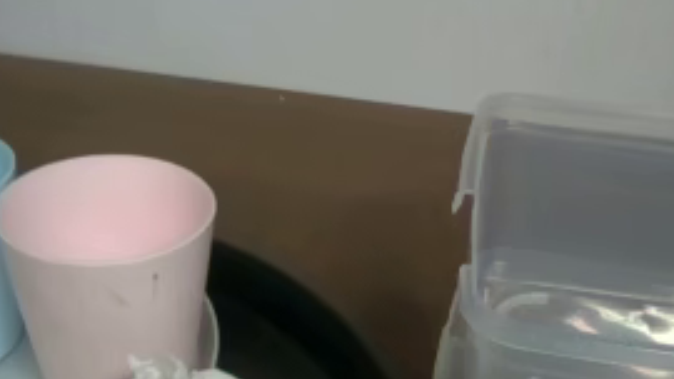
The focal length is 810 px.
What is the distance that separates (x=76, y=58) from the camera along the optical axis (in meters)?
0.68

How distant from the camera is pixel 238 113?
604 mm

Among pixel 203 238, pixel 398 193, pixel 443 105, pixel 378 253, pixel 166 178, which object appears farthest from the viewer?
pixel 443 105

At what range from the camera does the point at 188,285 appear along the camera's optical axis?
0.990 feet

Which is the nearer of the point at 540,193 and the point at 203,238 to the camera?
the point at 203,238

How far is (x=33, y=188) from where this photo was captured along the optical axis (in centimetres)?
31.8

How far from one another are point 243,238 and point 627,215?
207mm

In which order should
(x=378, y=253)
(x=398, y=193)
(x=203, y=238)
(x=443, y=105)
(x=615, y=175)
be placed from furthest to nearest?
(x=443, y=105), (x=398, y=193), (x=378, y=253), (x=615, y=175), (x=203, y=238)

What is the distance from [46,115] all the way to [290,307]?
301mm

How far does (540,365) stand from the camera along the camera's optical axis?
22.9 cm

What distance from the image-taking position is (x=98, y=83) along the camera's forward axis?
64.5 cm

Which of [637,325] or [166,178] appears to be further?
[637,325]

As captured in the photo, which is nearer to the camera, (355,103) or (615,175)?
(615,175)

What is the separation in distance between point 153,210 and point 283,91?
1.078 ft

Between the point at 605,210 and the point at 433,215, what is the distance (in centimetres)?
12.0

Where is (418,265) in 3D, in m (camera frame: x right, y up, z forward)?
(0.045, -0.041, 0.440)

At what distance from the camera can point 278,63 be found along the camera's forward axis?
0.64m

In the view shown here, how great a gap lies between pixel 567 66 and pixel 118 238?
1.241 feet

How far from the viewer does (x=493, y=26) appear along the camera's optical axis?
58.8 centimetres

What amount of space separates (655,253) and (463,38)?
25.6 cm

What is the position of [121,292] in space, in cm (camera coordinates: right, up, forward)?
(-7.3, -3.6, 28.4)

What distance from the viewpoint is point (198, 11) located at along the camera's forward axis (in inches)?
25.03

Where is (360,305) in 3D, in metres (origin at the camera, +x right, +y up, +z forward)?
(0.013, -0.058, 0.407)
